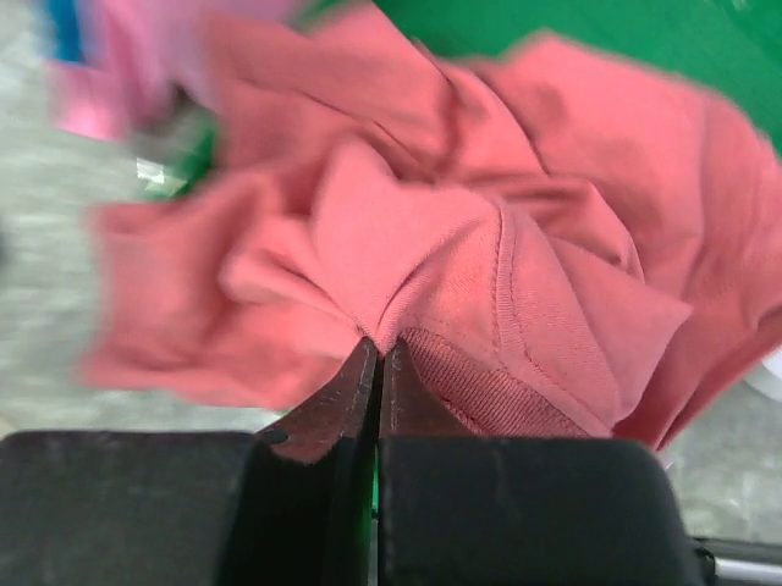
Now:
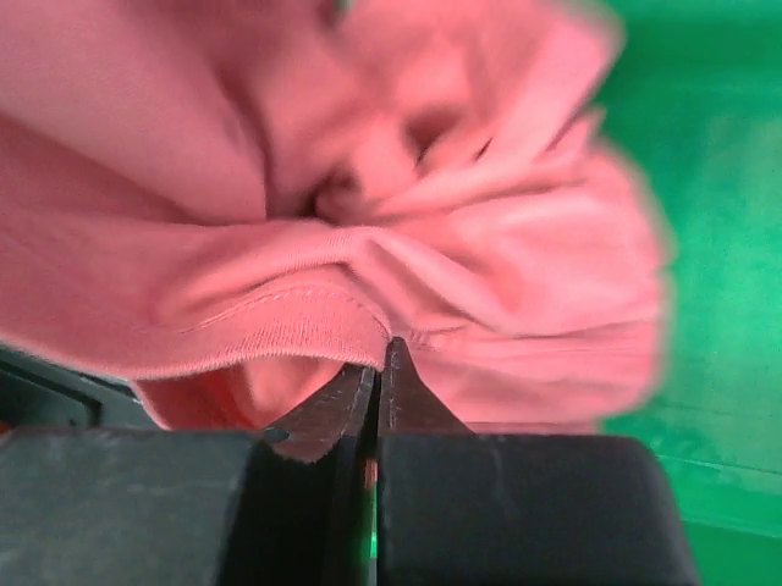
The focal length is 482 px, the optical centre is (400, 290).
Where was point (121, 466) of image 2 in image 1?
on the gripper
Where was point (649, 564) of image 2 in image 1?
on the gripper
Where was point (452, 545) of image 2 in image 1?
on the gripper
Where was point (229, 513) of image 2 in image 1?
on the gripper
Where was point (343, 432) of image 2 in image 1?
on the gripper
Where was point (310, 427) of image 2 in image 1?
on the gripper
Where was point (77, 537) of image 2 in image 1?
on the gripper
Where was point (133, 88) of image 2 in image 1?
out of view
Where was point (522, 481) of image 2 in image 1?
on the gripper
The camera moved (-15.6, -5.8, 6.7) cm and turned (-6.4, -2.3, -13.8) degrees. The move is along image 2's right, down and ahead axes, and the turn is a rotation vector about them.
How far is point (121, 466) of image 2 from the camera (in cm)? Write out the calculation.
Match in image 1: it moves with the camera, so can't triangulate
Depth by eye ≈ 3.2 cm
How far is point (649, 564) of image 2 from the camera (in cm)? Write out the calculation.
Match in image 1: it moves with the camera, so can't triangulate
Depth by eye ≈ 2.8 cm
